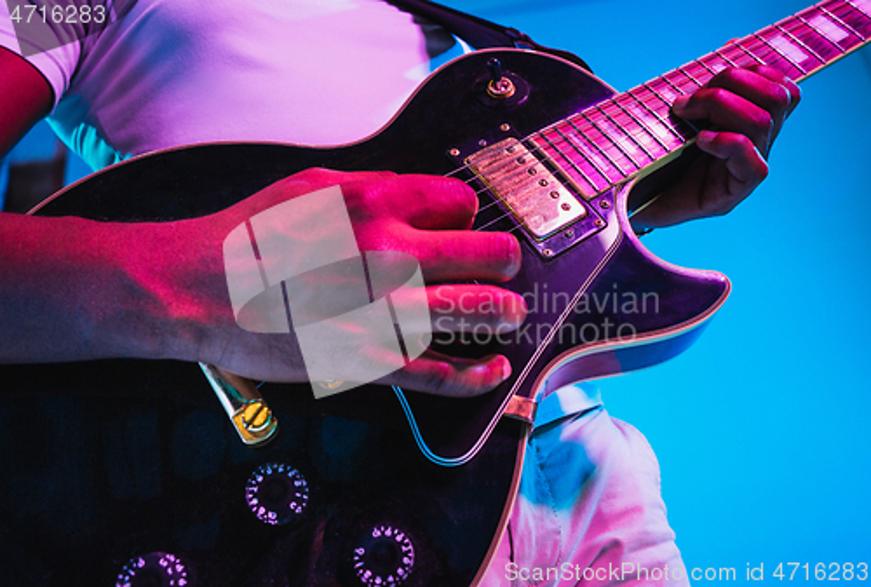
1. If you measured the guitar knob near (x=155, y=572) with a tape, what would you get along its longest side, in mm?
~26 mm
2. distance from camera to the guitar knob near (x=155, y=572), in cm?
~20.5 cm
